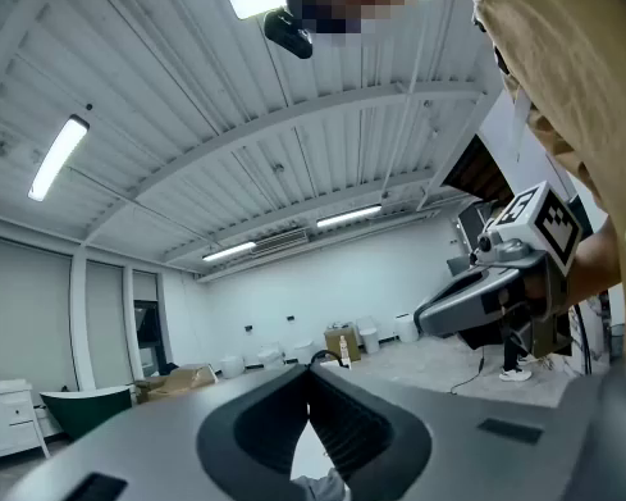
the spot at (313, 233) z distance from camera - 4.69 m
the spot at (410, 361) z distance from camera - 2.51 m
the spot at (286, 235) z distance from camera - 4.05 m
